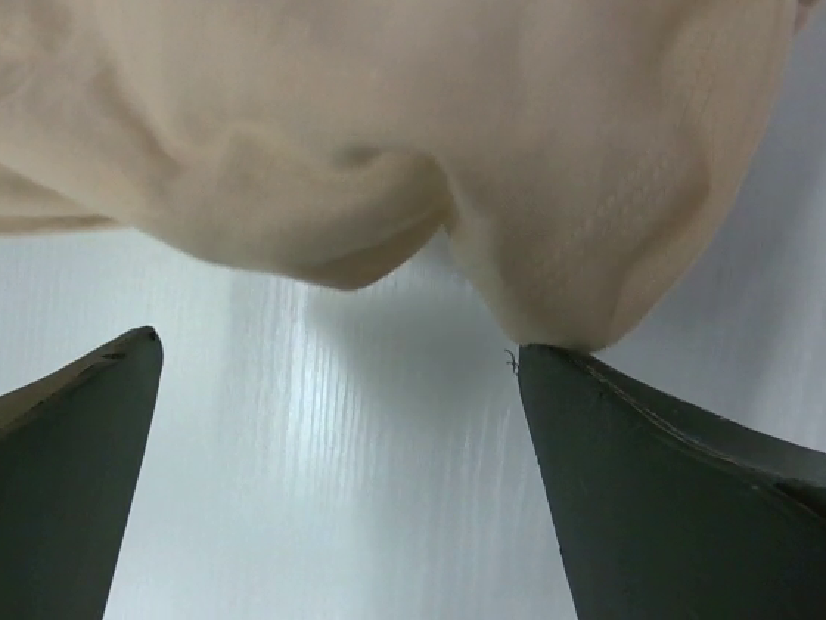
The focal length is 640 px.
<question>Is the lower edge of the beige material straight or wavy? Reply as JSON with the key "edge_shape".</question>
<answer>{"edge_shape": "wavy"}</answer>
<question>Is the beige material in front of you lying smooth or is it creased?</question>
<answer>It is creased, with soft folds along its lower edge.</answer>
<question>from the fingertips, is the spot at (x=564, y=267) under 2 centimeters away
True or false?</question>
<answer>False</answer>
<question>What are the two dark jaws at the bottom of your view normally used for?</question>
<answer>They are normally used for gripping and holding objects.</answer>
